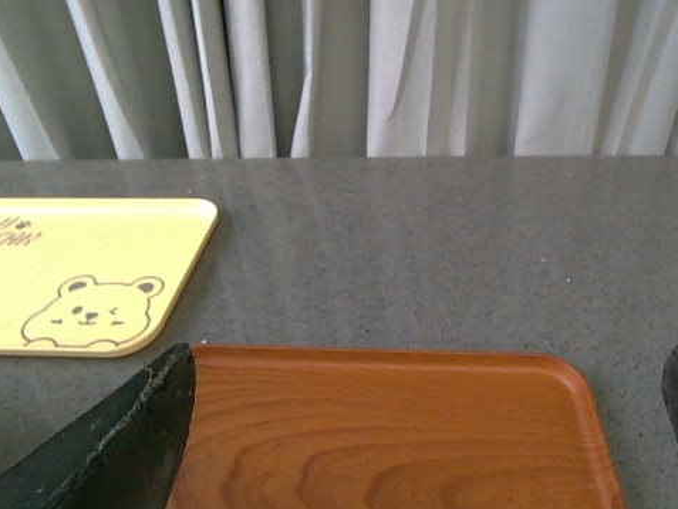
The real-world distance between the spot at (565, 266) and the spot at (391, 320) is approximately 17 cm.
The real-world distance between the spot at (262, 373) and the spot at (323, 465) is approximately 9 cm.
The real-world distance between the spot at (179, 374) and the spot at (542, 114) is approximately 64 cm.
The spot at (542, 114) has a depth from the camera of 65 cm.
From where the picture was taken, the spot at (565, 266) is about 50 cm away.
Of the spot at (168, 195) and the spot at (262, 373), the camera is farther from the spot at (168, 195).
